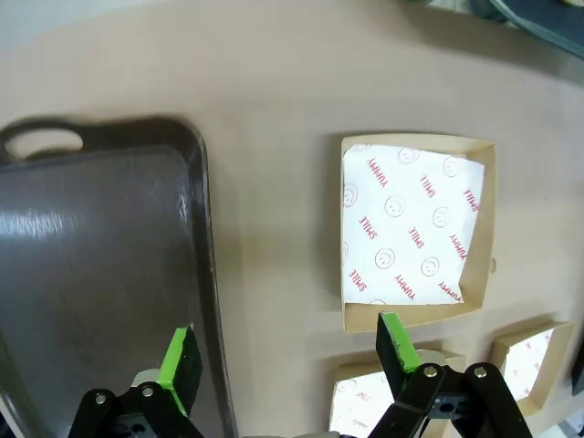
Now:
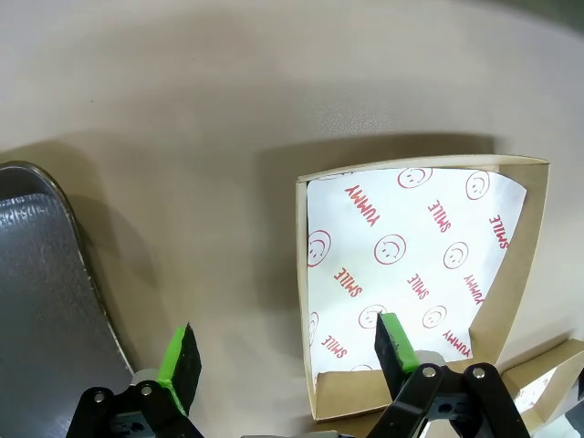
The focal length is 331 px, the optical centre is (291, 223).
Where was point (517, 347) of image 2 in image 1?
[503, 314]
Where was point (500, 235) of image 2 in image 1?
[471, 202]
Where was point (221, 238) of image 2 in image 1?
[288, 187]
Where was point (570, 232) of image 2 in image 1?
[534, 214]
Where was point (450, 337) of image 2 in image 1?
[444, 287]
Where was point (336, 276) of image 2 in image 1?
[360, 221]
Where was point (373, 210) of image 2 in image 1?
[383, 176]
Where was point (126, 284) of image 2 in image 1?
[216, 217]
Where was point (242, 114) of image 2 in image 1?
[308, 112]
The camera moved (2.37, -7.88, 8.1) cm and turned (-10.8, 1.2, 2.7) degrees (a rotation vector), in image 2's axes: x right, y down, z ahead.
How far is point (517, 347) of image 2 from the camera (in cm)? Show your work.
Match in image 1: (503, 314)
Lens distortion: too large to triangulate
Depth by eye ≈ 22.7 cm
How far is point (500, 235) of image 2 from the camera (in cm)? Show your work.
Match in image 1: (471, 202)
Lens distortion: too large to triangulate
Depth by eye ≈ 17.1 cm
